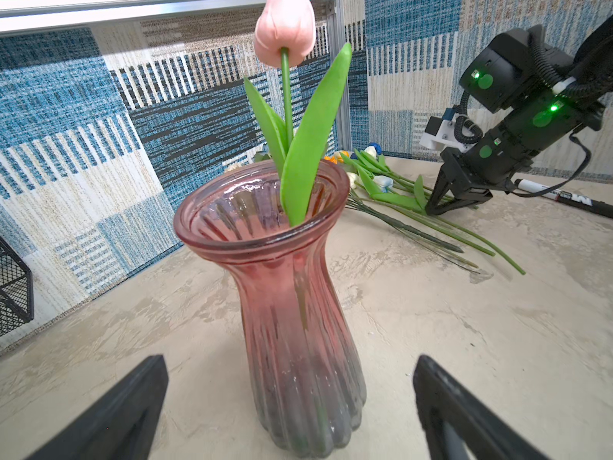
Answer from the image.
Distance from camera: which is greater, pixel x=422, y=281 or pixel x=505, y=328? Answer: Pixel x=422, y=281, by depth.
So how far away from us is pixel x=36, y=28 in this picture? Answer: About 294 millimeters from the camera.
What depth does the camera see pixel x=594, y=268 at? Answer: Maybe 339 millimeters.
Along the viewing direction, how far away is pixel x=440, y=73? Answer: Close to 594 millimeters.
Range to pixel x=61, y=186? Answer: Its depth is about 376 millimeters.
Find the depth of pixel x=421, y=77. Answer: The camera is 626 millimeters from pixel x=421, y=77.
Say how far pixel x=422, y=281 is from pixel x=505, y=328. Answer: About 94 millimeters apart.
